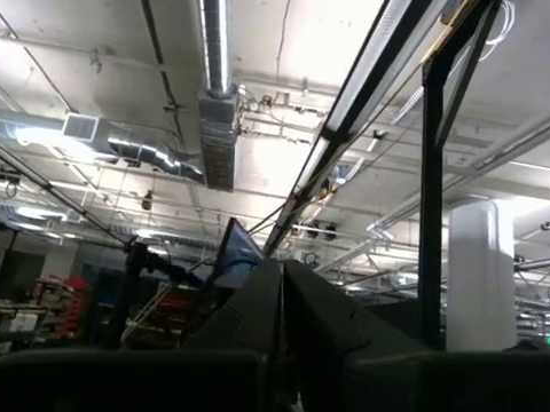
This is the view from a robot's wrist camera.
Input: Please tell me the depth of pixel (509, 321) as seen from the camera. (in meters) No need to be exact. Reply in plain English.
Output: Around 3.2 meters.
Input: In terms of distance to the camera, which is greater: pixel (547, 112) or pixel (133, 226)? Reply in plain English.
Output: That would be pixel (133, 226).
Input: What's the straight distance from pixel (124, 140) over to pixel (547, 112) in meters? No need to be exact. Reply in plain English.
Output: ~3.0 meters
Input: In this image, which is closer: pixel (173, 84) or pixel (258, 177)? Reply in plain English.
Output: Pixel (173, 84) is nearer.
Input: In this picture, how far from the camera is pixel (124, 125) in meters? No need to be exact. Reply in plain English.
Output: Roughly 3.2 meters from the viewpoint.
Input: the depth at pixel (124, 140) in meters? No need to be exact. Reply in plain English.
Output: That's 2.9 meters.
Input: Pixel (258, 177) from pixel (133, 226), distance in meters? No need to be exact. Reply in plain English.
Output: 2.1 meters
